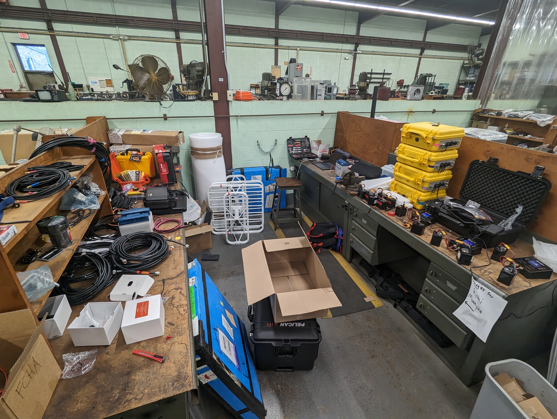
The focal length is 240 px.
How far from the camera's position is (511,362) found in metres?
1.27

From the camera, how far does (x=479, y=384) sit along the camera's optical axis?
5.15ft

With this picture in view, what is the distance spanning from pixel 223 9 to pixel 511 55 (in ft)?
13.4

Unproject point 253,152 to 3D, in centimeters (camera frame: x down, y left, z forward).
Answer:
(-86, 38, 363)

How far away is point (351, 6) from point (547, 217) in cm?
589

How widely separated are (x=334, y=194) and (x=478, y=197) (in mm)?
1298

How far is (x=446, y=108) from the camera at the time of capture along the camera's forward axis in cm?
426

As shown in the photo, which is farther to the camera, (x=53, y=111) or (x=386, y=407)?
(x=53, y=111)

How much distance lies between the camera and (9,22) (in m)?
4.29

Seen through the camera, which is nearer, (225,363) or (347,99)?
(225,363)

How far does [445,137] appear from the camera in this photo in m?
1.83

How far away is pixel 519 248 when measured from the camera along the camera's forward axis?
5.23 ft

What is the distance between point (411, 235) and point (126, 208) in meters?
2.26

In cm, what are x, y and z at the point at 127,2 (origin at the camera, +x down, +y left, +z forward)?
(-403, 292, 466)

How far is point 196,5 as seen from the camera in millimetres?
5027

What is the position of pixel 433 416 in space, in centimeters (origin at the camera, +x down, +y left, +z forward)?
(122, -91, 141)

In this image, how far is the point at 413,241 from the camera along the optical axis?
5.59 ft

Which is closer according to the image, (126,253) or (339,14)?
(126,253)

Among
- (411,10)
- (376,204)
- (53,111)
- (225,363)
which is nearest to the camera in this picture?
(225,363)

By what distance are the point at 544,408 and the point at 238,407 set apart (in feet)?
4.82

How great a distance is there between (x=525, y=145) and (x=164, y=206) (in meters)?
4.95

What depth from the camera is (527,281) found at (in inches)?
50.6

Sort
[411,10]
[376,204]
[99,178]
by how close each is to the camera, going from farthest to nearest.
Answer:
1. [411,10]
2. [376,204]
3. [99,178]
